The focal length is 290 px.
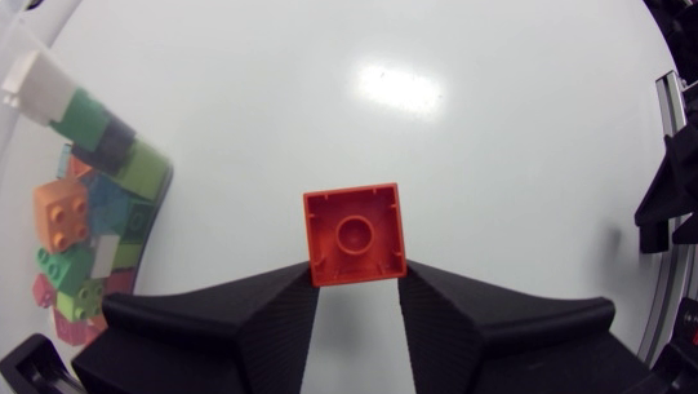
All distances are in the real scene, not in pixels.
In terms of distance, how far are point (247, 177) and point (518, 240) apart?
0.619 ft

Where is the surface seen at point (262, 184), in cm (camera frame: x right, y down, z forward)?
(-5.6, -0.8, 18.5)

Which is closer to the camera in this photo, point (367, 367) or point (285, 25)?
point (367, 367)

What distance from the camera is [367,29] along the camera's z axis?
20.3 centimetres

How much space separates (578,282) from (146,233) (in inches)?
12.96

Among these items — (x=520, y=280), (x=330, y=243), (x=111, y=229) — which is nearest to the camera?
(x=330, y=243)

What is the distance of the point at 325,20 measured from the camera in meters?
0.20

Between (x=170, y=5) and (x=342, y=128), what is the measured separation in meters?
0.24

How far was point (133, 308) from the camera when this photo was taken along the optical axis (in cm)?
4.6

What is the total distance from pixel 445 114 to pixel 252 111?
13.6 cm

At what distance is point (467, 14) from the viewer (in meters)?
0.20

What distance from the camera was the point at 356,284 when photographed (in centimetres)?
17.4

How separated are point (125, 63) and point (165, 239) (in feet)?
0.62

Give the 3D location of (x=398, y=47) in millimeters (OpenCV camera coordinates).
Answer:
(37, -114, 199)

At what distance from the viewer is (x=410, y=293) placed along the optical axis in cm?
9.9

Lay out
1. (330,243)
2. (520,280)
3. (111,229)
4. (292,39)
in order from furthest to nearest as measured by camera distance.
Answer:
(292,39) → (520,280) → (111,229) → (330,243)

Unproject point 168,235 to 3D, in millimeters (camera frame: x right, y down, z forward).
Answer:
(-130, 29, 181)

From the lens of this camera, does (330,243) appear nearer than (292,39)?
Yes

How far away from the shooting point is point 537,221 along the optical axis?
177mm

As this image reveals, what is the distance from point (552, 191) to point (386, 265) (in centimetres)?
15.7

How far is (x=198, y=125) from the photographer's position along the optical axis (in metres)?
0.19

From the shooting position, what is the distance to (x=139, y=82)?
0.665ft

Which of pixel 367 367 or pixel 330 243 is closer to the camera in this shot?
pixel 330 243
